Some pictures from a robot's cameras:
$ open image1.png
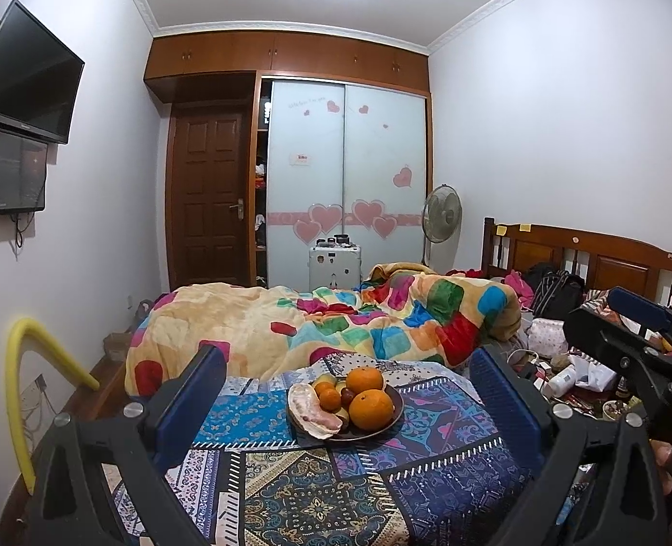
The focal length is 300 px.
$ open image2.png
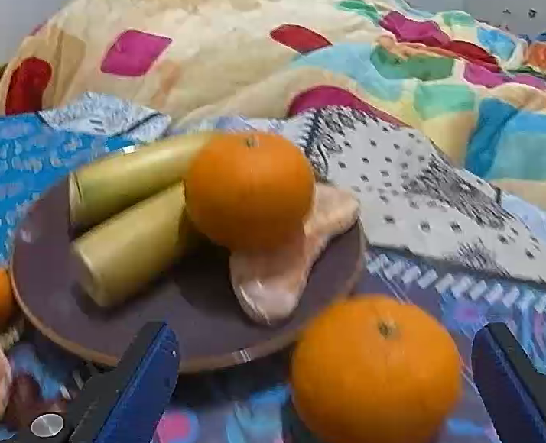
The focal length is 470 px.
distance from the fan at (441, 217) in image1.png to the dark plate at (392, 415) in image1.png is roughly one hundred eighty centimetres
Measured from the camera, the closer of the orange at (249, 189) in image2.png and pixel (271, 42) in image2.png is the orange at (249, 189) in image2.png.
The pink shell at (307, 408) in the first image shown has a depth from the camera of forty-one centimetres.
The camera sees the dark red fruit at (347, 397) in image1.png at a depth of forty-three centimetres.
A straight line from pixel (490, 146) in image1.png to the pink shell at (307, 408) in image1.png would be one hundred ninety-six centimetres long.
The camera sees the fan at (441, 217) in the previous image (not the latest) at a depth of one hundred ninety-six centimetres.
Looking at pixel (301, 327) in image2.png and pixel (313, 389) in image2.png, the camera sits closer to pixel (313, 389) in image2.png.
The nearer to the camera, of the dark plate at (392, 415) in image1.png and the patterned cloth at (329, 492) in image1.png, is the patterned cloth.
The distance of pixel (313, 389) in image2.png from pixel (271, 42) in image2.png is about fifty-two centimetres.
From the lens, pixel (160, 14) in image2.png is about sixty-five centimetres away.
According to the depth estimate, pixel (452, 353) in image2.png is sixteen centimetres from the camera.
